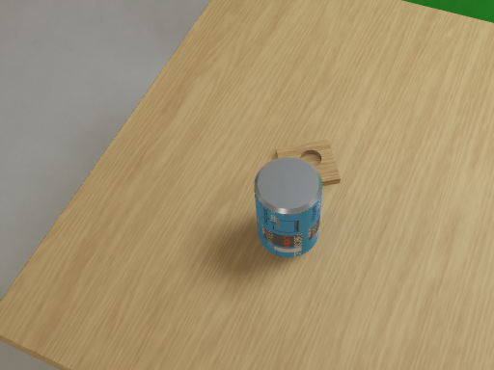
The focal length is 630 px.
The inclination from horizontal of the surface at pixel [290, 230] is 90 deg.
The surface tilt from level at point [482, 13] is 90 deg.
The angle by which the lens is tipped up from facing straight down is 33 deg.
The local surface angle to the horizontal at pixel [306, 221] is 90 deg.
